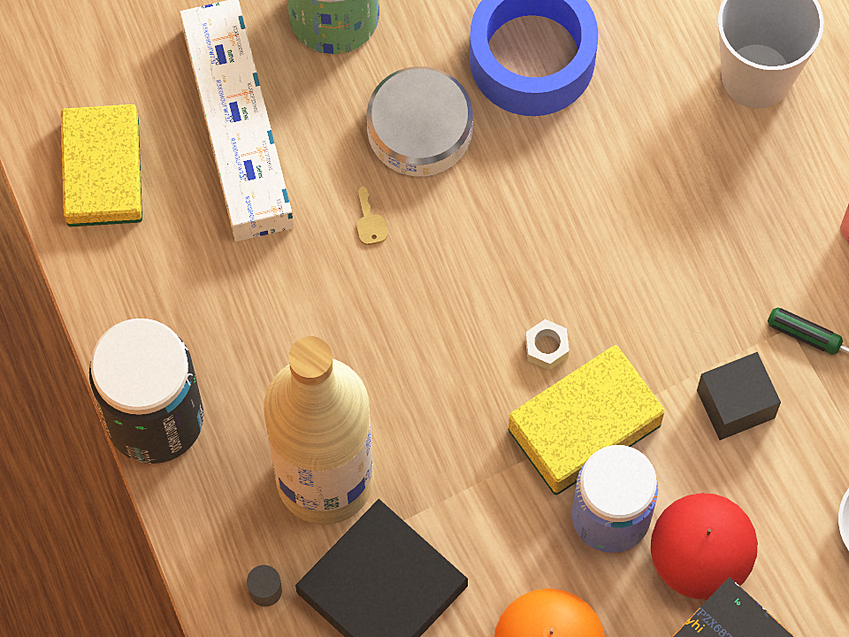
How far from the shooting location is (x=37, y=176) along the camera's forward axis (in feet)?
8.013

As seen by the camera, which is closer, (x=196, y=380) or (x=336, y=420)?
(x=336, y=420)

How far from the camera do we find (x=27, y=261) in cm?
336.1

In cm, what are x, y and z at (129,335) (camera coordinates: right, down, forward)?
(-21.9, 1.3, 225.2)

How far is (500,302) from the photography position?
7.897ft

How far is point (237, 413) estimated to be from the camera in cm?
237.8

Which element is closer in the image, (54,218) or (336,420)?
(336,420)

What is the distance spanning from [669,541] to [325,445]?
0.947 ft

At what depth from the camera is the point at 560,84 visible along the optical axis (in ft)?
7.924

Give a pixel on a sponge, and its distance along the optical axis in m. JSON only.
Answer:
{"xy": [101, 165], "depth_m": 2.417}

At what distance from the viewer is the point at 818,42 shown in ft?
7.753

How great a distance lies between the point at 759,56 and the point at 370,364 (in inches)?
16.14

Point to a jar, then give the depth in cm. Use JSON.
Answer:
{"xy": [615, 499], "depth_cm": 224.9}

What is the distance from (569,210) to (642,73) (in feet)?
0.438

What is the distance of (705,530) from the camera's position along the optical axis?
226.8cm

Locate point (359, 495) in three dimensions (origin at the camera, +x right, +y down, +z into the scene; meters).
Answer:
(-0.050, 0.135, 2.316)

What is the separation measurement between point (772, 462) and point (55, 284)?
22.96 inches

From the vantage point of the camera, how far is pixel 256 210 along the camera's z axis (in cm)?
239.3

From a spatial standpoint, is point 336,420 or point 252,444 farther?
point 252,444
